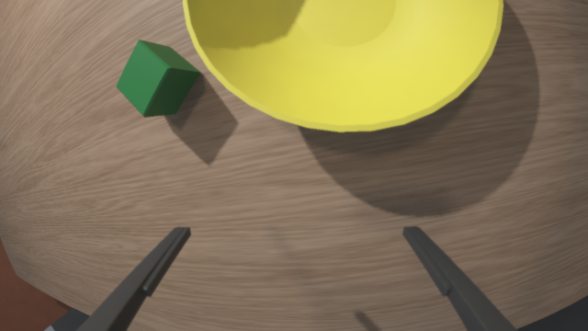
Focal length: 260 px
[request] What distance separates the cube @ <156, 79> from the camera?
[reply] 15.0 cm.
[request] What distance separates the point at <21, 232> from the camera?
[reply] 36.1 cm.
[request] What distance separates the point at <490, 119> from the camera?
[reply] 14.9 cm.
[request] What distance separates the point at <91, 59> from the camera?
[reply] 20.7 cm.
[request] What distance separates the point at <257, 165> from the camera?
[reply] 19.3 cm.
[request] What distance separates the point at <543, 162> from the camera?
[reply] 14.3 cm.
